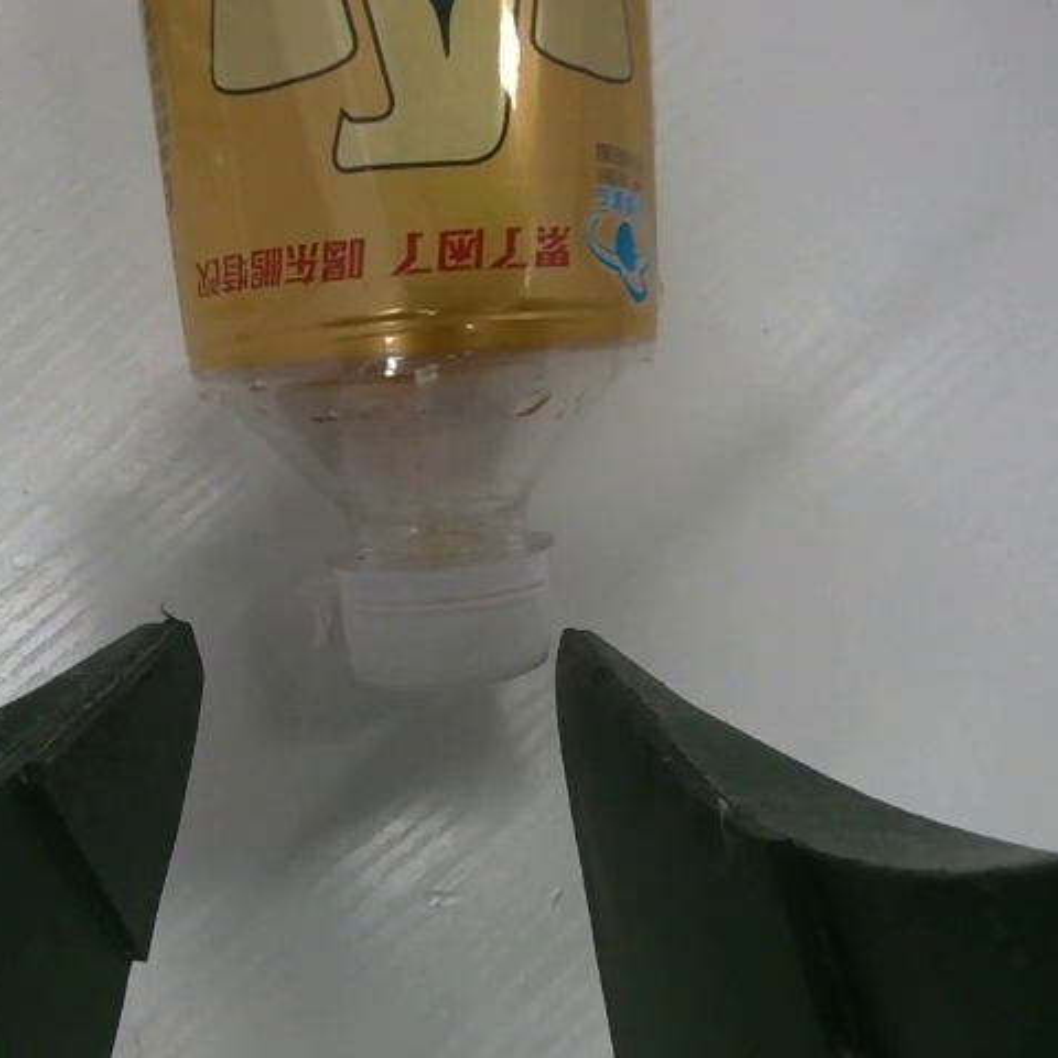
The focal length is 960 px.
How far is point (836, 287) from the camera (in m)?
0.180
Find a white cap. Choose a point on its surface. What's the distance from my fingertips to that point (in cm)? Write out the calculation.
Where the fingertips would meet: at (372, 646), depth ≈ 14.9 cm
White cap: at (446, 622), depth ≈ 13.3 cm
Ahead = object depth - fingertip depth = 13.3 - 14.9 = -1.6 cm
Right of the fingertips ≈ 1.1 cm
Down from the fingertips ≈ -0.5 cm
Distance = sqrt(ahead^2 + right^2 + down^2) = sqrt((-1.6)^2 + 1.1^2 + (-0.5)^2) = 2.0 cm
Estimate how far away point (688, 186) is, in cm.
17.4
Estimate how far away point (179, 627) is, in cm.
14.2
